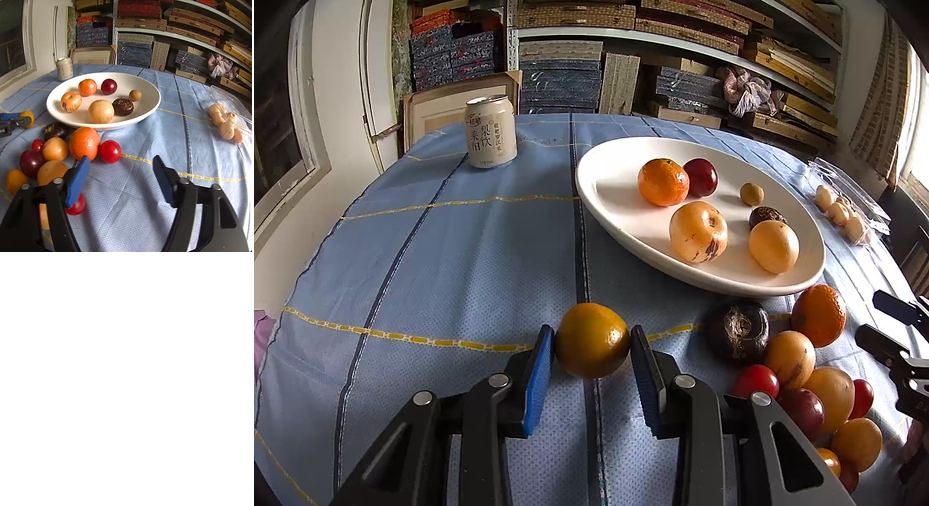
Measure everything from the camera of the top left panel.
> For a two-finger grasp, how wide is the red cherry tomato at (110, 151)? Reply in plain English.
I'd estimate 30 mm.
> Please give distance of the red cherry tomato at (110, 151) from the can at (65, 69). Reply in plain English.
Close to 394 mm.
